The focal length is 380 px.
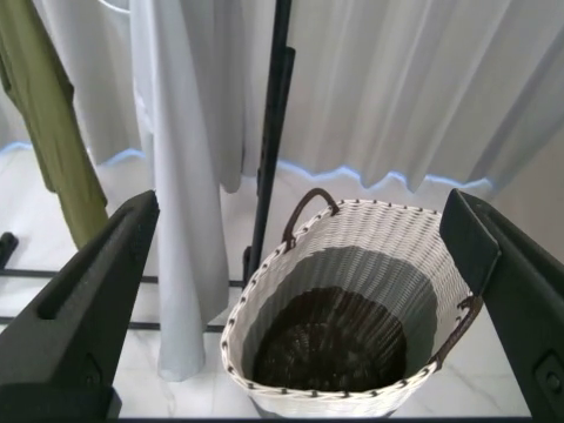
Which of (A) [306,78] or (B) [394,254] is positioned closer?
(B) [394,254]

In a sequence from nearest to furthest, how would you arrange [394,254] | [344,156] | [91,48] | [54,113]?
[54,113] → [394,254] → [91,48] → [344,156]

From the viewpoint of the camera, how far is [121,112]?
1305 millimetres

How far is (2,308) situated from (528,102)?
1746 mm

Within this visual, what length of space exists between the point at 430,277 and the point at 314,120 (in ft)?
2.305

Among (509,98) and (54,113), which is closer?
(54,113)

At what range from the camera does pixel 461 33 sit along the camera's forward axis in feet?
3.617

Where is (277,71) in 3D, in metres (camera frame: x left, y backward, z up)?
(0.006, -0.543, 0.202)

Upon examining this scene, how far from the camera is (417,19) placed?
107.0 centimetres

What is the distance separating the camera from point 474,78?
1.217 m

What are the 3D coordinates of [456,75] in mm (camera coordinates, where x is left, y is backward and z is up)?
(-556, -1209, 433)

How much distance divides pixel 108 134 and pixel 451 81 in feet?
3.888

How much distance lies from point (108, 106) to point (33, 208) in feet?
1.373

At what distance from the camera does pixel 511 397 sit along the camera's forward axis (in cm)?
100.3

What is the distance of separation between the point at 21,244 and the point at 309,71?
1.032 m

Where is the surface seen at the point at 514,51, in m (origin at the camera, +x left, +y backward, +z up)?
(-0.709, -1.156, 0.490)

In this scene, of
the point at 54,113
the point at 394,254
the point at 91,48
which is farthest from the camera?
the point at 91,48

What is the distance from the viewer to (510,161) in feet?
4.962

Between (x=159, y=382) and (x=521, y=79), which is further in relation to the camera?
(x=521, y=79)

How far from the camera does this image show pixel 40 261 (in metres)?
1.082

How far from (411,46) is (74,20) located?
3.221 feet

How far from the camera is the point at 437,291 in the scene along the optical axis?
33.62 inches

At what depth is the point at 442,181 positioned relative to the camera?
1577 mm
